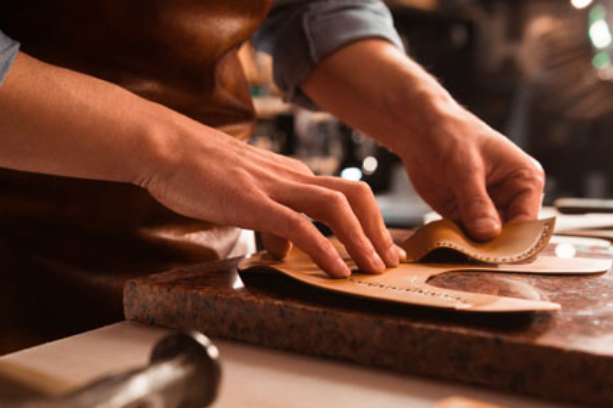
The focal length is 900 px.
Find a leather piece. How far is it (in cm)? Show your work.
Location: (418, 279)
Opposite edges: (238, 268), (605, 271)
Span in pixels = √((605 − 238)² + (271 − 268)²) = 367 px
True span ≈ 23.0 cm
Distance from the camera = focal length × true span / span in pixels = 900 × 23.0 / 367 = 56.4 cm
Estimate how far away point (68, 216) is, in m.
0.734
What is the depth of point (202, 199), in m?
0.621
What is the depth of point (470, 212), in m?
0.753
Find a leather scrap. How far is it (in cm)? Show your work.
Location: (481, 251)
Opposite edges: (401, 244), (550, 238)
Span in pixels = √((550 − 401)² + (244 − 238)²) = 149 px
True span ≈ 11.4 cm
Distance from the camera = focal length × true span / span in pixels = 900 × 11.4 / 149 = 68.9 cm
